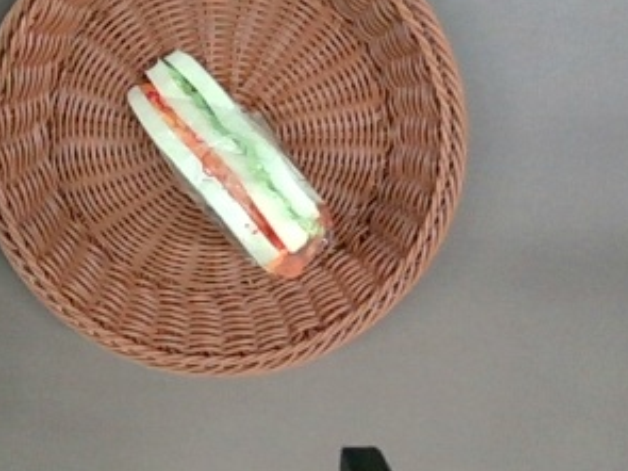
Give me the range from the camera to the surface at (469,307).
A. 173.6cm
B. 35.7cm
C. 60.5cm
D. 102.5cm
C
Find the depth of the surface at (222,320).
A. 55.8cm
B. 26.2cm
C. 12.3cm
D. 5.8cm
A
Is the surface at (205,312) at less than 40cm from the camera?
A. Yes
B. No
B
What distance is the surface at (422,380) from the camera at?
A. 61.9cm
B. 109.4cm
A
What's the distance to the surface at (109,288) from the camera position?
A. 19.5cm
B. 11.7cm
C. 32.4cm
D. 53.9cm
D
Length of the straight line joining the surface at (222,320) and the surface at (469,307)?
A. 4.3cm
B. 8.7cm
C. 17.7cm
D. 35.8cm
C
